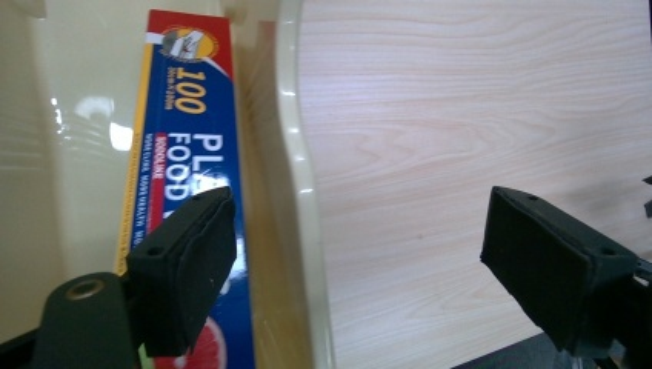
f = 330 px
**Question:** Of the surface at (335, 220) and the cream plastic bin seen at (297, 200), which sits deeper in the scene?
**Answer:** the surface at (335, 220)

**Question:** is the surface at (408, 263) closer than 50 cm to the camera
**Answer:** yes

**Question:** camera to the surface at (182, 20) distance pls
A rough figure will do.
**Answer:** around 21 cm

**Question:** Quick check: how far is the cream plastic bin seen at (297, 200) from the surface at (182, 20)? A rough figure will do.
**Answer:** around 15 cm

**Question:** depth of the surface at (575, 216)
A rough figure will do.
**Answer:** around 42 cm

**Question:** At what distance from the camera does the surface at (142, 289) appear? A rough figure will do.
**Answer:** around 7 cm

